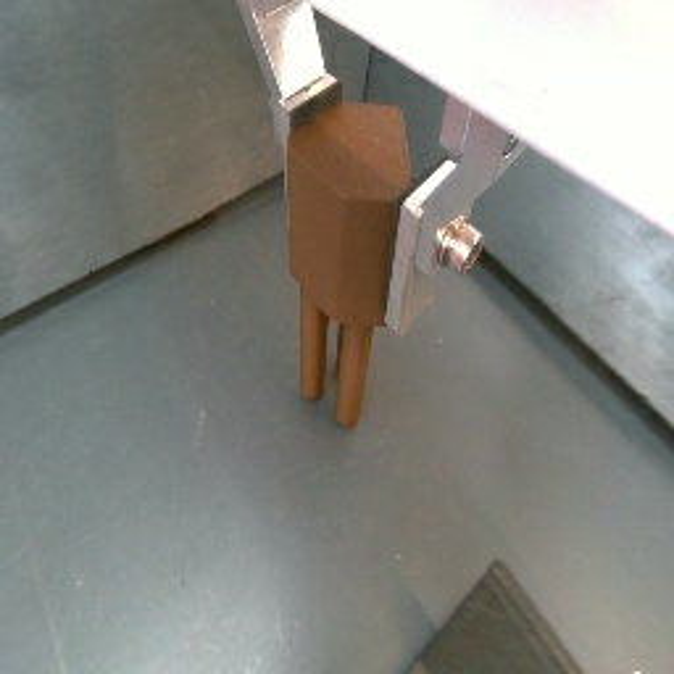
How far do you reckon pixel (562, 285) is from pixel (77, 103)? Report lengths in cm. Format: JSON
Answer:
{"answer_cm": 26.6}
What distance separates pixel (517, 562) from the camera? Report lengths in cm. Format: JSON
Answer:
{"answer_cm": 17.2}
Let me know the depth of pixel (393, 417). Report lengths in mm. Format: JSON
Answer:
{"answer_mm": 201}
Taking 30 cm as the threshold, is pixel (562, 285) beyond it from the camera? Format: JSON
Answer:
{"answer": false}
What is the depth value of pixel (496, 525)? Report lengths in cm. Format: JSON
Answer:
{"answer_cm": 17.9}
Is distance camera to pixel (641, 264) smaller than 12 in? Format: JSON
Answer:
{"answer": true}
